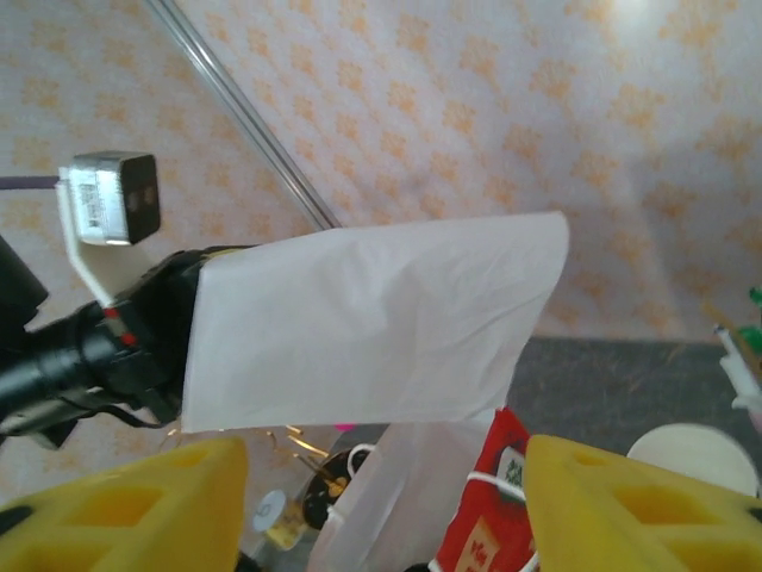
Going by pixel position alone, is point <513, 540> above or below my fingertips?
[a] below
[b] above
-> a
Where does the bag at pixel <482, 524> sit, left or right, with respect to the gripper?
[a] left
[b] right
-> b
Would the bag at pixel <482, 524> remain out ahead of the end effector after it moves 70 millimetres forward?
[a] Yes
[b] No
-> a
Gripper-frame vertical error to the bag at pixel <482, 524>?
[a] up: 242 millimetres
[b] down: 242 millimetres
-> b
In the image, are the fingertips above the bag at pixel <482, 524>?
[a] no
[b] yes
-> b
